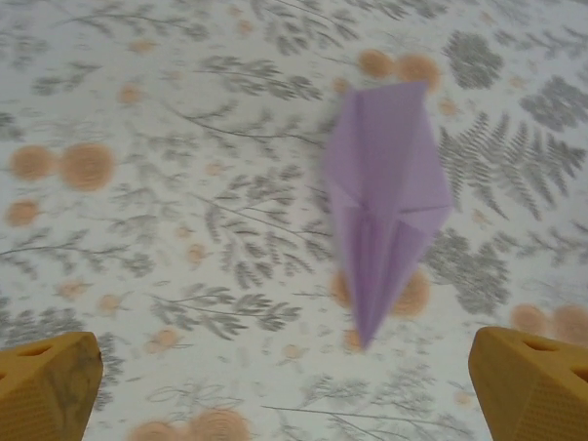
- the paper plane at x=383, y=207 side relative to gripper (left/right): right
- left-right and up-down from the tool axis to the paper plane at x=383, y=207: 0.082 meters to the right and 0.061 meters down
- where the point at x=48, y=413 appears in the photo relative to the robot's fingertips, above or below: below
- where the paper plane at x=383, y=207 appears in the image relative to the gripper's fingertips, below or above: above
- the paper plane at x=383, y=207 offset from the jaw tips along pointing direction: 0.210 meters
